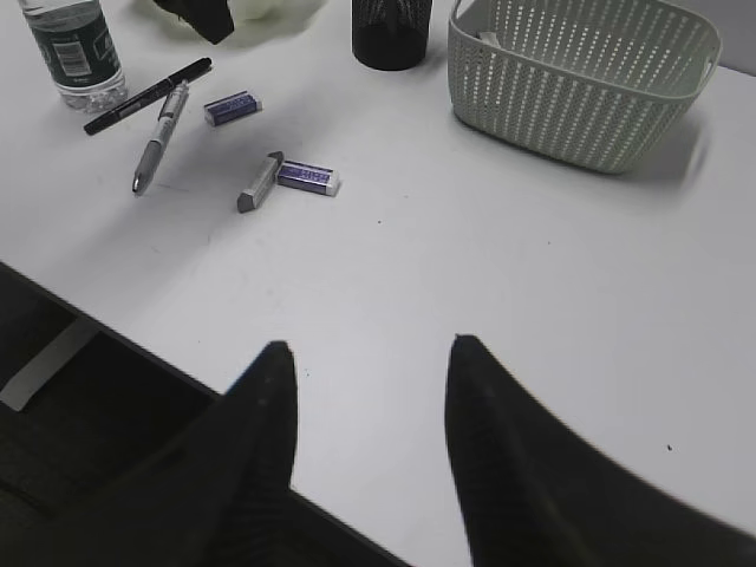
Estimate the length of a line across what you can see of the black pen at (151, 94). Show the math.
Physical size ≈ 13.7 cm
Endpoints: (85, 132), (211, 61)
Size in the image = √((211 − 85)² + (132 − 61)²) = 145 px
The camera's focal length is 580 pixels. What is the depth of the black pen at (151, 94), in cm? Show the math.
Distance = focal length × physical size ÷ size in the image = 580 × 13.7 ÷ 145 = 54.8 cm
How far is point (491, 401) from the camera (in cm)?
9.2
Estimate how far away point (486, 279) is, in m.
0.42
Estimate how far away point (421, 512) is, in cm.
31.9
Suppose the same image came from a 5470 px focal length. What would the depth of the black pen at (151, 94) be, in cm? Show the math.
Distance = focal length × physical size ÷ size in the image = 5470 × 13.7 ÷ 145 = 516.8 cm
